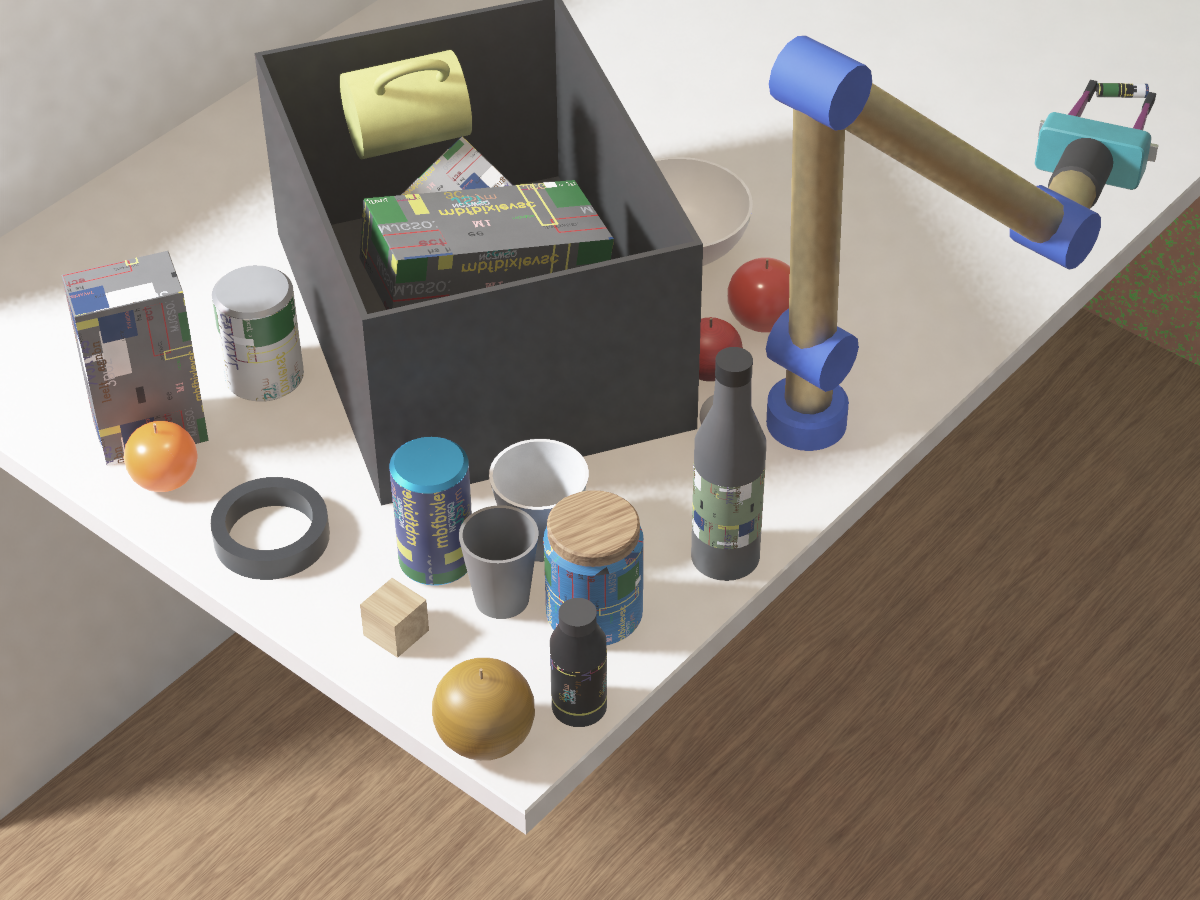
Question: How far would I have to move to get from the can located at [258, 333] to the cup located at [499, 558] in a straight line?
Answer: Roughly 0.3 m.

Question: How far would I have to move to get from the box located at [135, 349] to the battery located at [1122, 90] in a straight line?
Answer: Roughly 1.0 m.

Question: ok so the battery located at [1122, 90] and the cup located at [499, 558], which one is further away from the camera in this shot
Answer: The battery.

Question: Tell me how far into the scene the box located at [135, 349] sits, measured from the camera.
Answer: Roughly 2.1 m.

